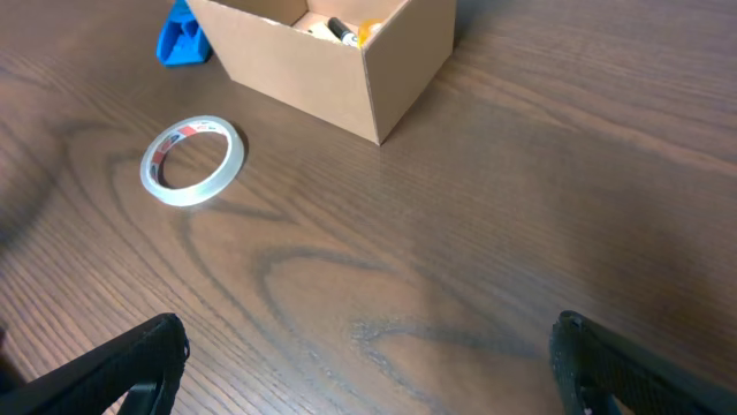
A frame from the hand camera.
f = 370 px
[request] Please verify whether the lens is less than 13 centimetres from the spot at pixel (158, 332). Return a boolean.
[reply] True
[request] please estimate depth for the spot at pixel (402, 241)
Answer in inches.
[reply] 11 inches
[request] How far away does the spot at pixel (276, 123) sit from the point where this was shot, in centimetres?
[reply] 35 centimetres
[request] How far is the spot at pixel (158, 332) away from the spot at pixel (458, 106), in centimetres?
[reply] 31 centimetres
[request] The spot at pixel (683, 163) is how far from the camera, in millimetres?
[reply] 276 millimetres
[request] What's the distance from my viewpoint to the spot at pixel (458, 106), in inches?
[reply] 13 inches
